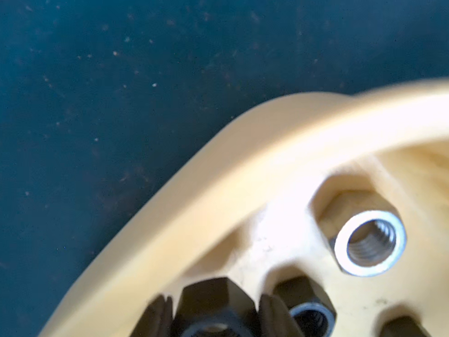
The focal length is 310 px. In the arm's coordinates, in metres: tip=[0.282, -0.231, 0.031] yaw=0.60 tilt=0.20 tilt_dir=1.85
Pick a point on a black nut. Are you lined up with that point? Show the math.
Black nut: at (302, 294)
Spot straight below the gripper: (217, 313)
Gap right in the picture ≈ 0.030 m
Gap up in the picture ≈ -0.001 m
Picture right, in the arm's axes = (cos(yaw), sin(yaw)) = (cos(0.60), sin(0.60)) = (0.825, 0.565)
Picture up, in the arm's axes = (-sin(yaw), cos(yaw)) = (-0.565, 0.825)
Move = gap right · picture right + gap up · picture up = 0.030 · (0.825, 0.565) + (-0.001) · (-0.565, 0.825) = (0.025, 0.016) m
New position = tip + move = (0.282, -0.231) + (0.025, 0.016) = (0.307, -0.215) m
Distance to move = √(0.025² + 0.016²) = 0.030 m
Lined up (within 0.02 m)? 0.030 ≥ 0.02, so no
